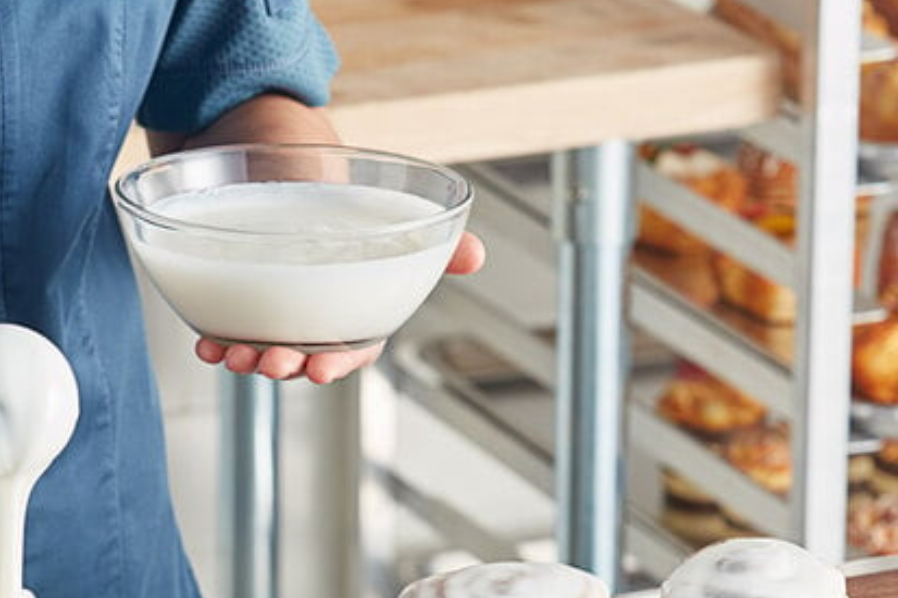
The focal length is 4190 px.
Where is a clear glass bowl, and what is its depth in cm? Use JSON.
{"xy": [294, 240], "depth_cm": 197.8}
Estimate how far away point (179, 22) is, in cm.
239.5
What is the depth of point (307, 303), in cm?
200.6
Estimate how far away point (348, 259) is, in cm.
199.0
